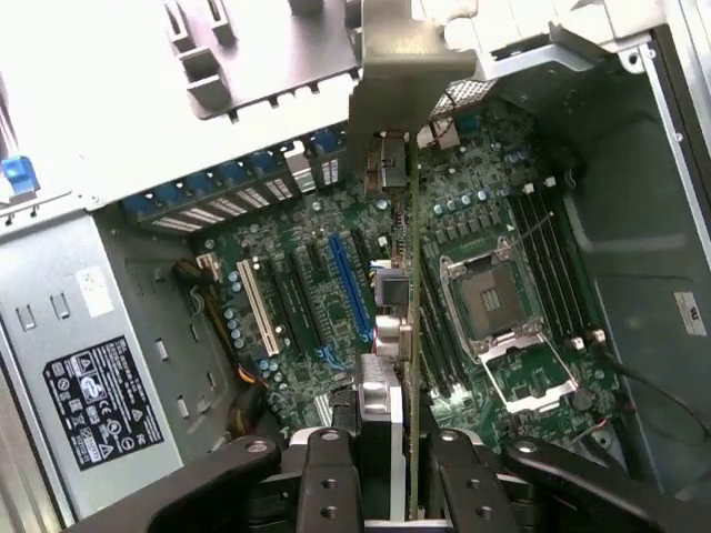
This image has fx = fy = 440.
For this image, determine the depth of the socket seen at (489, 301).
The camera is 394 millimetres from the socket seen at (489, 301).
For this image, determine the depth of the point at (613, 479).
The camera is 87 millimetres from the point at (613, 479).
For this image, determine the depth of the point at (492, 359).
The camera is 382 millimetres from the point at (492, 359).
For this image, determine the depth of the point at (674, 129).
The camera is 246 millimetres from the point at (674, 129).
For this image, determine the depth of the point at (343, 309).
The camera is 391 millimetres from the point at (343, 309).
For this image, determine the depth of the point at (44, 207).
The camera is 241 millimetres from the point at (44, 207).
